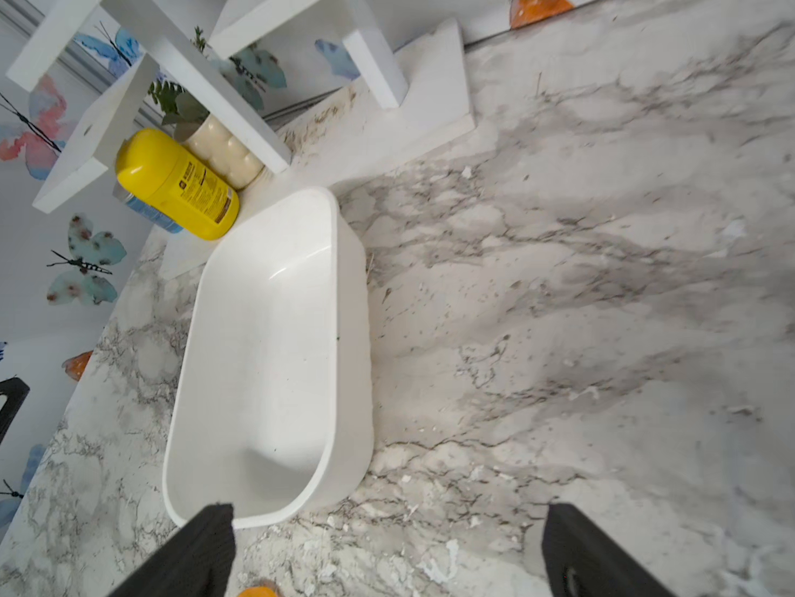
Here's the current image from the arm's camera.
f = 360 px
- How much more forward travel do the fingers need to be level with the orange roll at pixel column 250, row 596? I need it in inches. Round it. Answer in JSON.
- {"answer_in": 4}
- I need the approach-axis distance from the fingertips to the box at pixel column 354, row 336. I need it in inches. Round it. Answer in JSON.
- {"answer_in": 6}
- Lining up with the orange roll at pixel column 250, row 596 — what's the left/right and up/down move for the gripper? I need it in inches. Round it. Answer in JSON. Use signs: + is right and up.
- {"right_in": -4, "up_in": -8}
